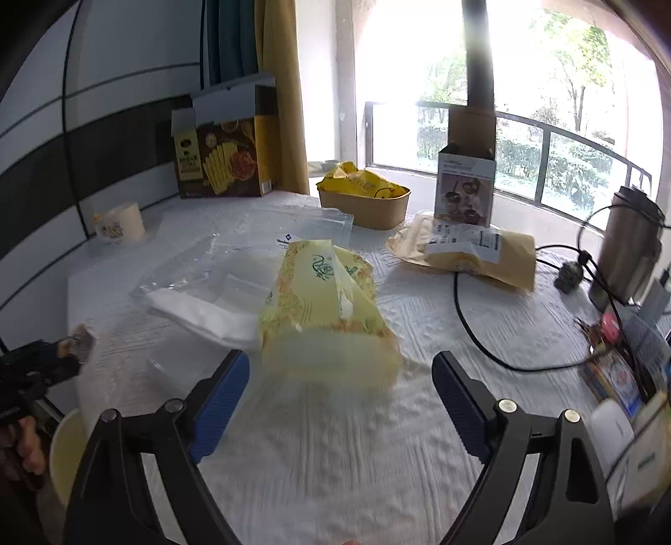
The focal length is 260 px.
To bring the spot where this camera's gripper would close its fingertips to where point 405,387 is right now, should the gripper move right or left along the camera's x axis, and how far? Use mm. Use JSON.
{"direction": "right", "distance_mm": 49}

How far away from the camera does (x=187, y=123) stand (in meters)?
0.607

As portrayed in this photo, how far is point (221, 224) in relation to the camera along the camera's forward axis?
477mm

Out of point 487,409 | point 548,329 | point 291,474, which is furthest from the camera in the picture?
point 548,329

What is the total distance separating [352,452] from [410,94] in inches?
93.92

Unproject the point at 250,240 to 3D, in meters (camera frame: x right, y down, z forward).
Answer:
(-0.129, -0.058, 0.356)

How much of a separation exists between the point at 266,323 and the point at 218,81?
0.903 metres

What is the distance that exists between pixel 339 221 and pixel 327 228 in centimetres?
1.7

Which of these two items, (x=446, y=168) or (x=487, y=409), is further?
(x=446, y=168)

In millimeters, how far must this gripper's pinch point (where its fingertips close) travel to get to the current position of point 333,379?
46

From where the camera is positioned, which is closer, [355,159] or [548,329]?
[548,329]

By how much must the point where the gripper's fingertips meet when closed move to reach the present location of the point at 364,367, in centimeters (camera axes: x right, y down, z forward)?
(1.5, 1.8, 2.6)

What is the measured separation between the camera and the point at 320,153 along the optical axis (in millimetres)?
2029

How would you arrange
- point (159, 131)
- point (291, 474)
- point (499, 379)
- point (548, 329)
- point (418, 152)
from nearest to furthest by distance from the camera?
point (291, 474) < point (499, 379) < point (548, 329) < point (159, 131) < point (418, 152)

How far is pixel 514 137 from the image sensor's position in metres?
1.376

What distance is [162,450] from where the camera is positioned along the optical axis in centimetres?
4.7

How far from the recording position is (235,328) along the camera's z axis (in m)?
0.203

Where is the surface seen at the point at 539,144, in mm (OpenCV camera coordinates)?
(1504, -1020, 1272)

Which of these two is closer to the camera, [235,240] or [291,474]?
[291,474]

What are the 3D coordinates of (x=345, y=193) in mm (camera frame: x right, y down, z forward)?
(11, -147, 417)

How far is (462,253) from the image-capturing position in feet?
0.907

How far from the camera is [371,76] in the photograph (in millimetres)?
1763

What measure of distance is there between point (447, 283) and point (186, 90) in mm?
1016

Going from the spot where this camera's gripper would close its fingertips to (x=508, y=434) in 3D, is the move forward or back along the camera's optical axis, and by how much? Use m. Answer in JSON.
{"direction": "back", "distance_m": 0.076}

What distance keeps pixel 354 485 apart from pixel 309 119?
2217 mm

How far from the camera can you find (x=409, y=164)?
2.076 meters

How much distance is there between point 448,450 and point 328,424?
0.083 m
